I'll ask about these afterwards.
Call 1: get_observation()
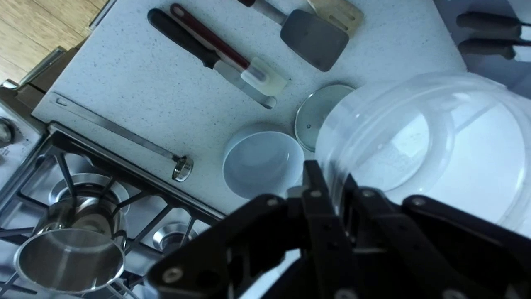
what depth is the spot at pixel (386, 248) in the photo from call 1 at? 94 millimeters.
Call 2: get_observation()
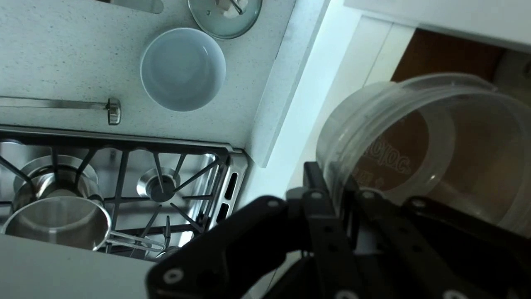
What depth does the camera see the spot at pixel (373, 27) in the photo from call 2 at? 224 millimeters.
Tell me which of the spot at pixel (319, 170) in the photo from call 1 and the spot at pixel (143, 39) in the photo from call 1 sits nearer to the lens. The spot at pixel (319, 170) in the photo from call 1.
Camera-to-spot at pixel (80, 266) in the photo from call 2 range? 211 millimeters.
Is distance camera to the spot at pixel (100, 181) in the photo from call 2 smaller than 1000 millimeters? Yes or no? Yes.
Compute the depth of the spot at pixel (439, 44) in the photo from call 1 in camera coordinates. 669 millimeters.
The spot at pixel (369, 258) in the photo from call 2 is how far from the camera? 93 millimeters.
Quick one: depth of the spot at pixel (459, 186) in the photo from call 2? 205 millimeters.
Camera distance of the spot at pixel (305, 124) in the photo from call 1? 680 millimeters.
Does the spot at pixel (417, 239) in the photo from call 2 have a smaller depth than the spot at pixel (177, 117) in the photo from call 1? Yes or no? Yes.
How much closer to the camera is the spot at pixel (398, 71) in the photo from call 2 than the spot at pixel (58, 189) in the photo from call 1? 400 millimeters.
